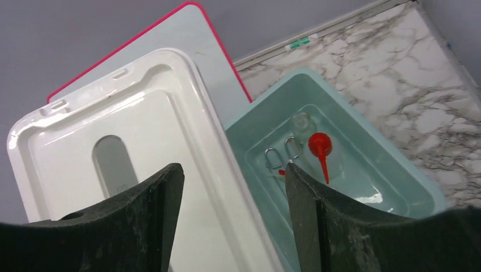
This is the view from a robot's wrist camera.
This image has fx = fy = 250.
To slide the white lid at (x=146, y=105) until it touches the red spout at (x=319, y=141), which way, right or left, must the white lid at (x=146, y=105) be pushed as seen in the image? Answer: right
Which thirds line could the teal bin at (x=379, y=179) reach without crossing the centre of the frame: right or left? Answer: right
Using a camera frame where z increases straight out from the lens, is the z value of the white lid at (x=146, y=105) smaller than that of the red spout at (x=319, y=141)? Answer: yes
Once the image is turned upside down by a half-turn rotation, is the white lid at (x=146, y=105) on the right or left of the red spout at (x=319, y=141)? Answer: right
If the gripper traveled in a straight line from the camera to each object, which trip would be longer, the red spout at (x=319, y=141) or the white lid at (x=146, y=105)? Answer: the red spout
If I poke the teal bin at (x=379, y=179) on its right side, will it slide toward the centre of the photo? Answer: yes
